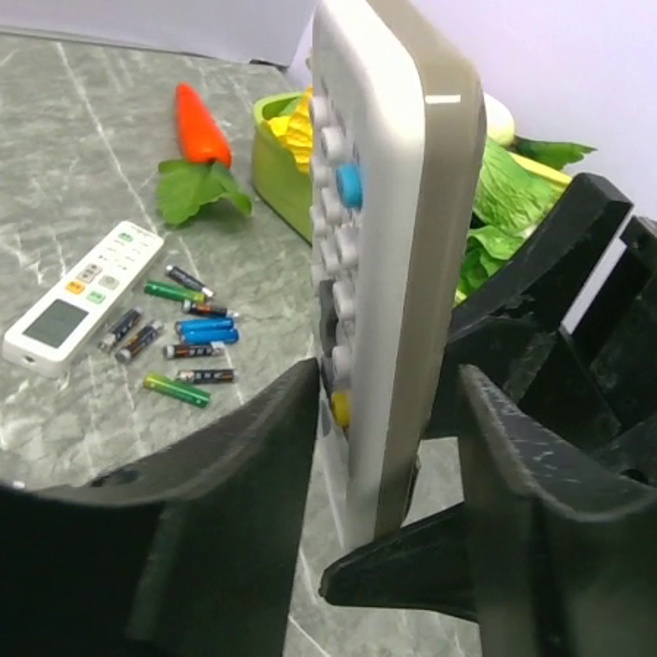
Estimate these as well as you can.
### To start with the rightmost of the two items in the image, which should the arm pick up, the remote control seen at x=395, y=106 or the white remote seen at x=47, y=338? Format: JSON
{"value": "the remote control"}

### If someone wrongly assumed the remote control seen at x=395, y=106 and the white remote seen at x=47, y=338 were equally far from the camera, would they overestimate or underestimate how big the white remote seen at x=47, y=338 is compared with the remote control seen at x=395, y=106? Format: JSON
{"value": "underestimate"}

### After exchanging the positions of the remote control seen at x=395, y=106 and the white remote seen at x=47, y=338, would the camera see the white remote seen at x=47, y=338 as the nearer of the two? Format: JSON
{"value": "yes"}

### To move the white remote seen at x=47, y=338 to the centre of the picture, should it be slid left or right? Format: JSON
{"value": "right"}

